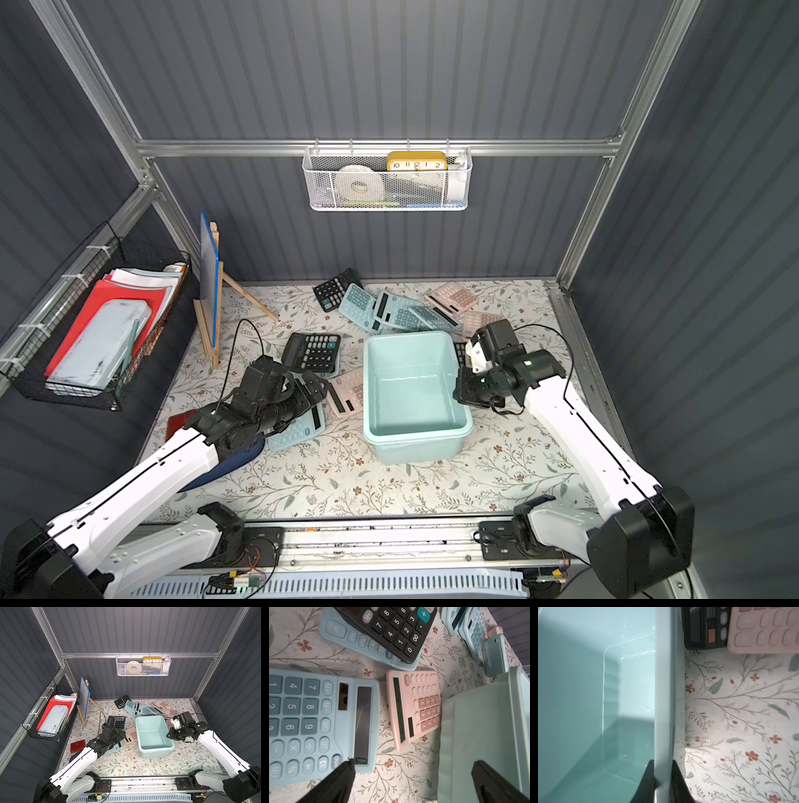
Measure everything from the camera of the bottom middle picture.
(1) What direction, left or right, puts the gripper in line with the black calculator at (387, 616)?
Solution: Left
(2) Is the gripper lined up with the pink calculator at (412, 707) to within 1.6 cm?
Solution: No
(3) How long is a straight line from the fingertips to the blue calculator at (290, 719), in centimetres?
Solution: 15.0 cm
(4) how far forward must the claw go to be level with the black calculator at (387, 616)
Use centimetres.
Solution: 13.8 cm
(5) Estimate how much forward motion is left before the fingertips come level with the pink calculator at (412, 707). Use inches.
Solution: 5.3 in
